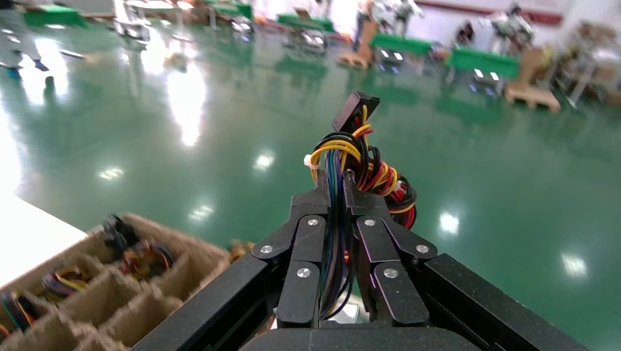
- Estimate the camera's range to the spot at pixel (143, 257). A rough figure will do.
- The distance from the camera to the spot at pixel (143, 257) is 57 centimetres.
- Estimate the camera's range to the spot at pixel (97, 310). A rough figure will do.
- The distance from the camera to the spot at pixel (97, 310) is 52 centimetres.
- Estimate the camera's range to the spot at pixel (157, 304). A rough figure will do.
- The distance from the camera to the spot at pixel (157, 304) is 52 centimetres.
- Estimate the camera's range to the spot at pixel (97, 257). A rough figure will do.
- The distance from the camera to the spot at pixel (97, 257) is 59 centimetres.
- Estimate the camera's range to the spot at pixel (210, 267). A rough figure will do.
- The distance from the camera to the spot at pixel (210, 267) is 58 centimetres.
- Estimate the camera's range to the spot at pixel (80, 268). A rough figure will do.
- The distance from the camera to the spot at pixel (80, 268) is 56 centimetres.
